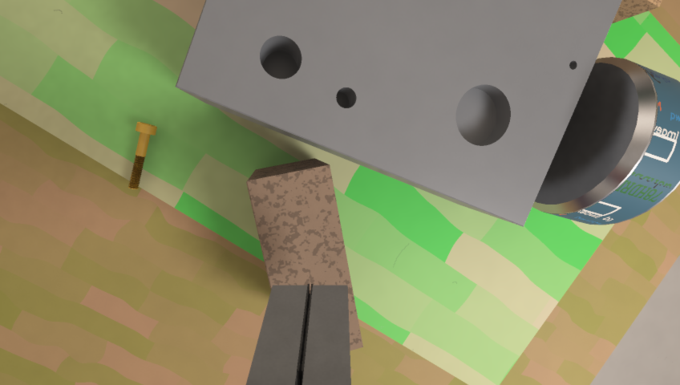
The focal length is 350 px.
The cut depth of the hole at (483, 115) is 1 cm.
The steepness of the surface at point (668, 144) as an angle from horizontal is 1 degree.
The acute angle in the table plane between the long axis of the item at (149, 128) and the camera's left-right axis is 74 degrees.
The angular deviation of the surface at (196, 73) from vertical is 90 degrees.
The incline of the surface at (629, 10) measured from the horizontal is 90 degrees.
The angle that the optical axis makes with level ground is 77 degrees.
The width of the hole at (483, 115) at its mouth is 3 cm.
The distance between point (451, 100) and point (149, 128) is 15 cm.
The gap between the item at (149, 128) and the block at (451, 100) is 3 cm.
